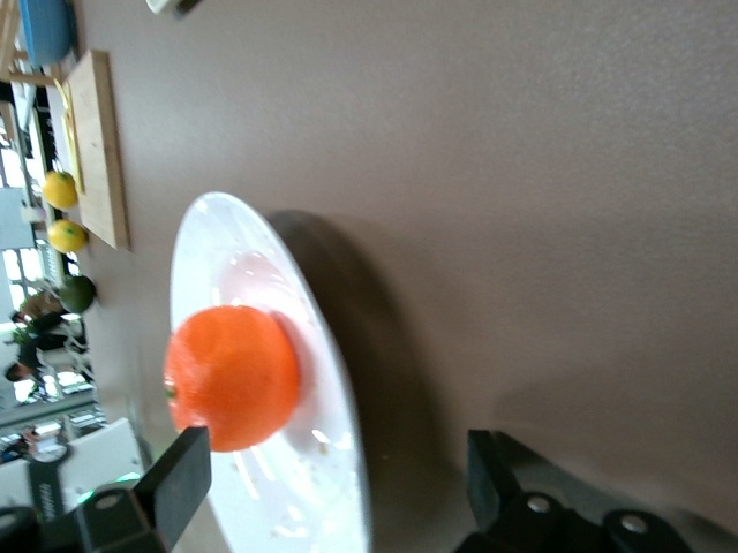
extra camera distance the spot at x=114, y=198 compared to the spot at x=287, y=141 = 348 mm
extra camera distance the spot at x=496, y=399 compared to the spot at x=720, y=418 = 47 mm
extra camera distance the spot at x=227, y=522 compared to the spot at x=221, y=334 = 77 mm
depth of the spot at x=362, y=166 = 180 mm
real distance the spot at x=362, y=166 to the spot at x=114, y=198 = 515 mm
